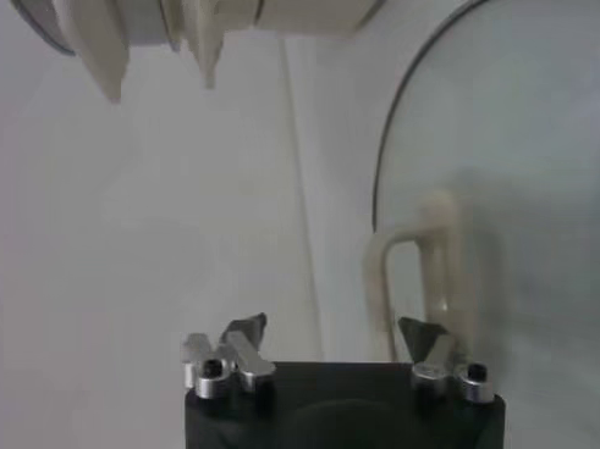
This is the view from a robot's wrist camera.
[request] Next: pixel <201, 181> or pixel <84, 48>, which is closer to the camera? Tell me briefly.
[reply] The closer one is pixel <84, 48>.
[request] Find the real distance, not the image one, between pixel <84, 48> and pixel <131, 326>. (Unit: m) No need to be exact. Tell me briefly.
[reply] Just about 0.45 meters.
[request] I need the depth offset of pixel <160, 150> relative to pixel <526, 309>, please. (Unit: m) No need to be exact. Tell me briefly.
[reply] It's 0.36 meters deeper.
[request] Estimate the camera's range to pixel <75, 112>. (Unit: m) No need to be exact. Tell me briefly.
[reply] Estimated at 0.53 meters.
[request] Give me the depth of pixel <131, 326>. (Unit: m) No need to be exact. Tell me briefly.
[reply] About 0.56 meters.
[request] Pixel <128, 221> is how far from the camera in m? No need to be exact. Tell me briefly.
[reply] Pixel <128, 221> sits about 0.55 meters away.
